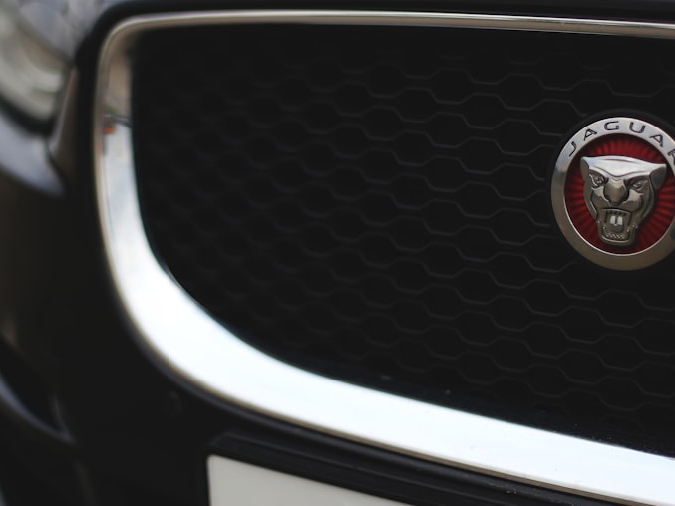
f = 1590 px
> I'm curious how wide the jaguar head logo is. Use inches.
About 2.0 inches.
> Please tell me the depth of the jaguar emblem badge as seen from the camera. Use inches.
The jaguar emblem badge sits about 34.9 inches away.
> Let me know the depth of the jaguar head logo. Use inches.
That's 34.9 inches.
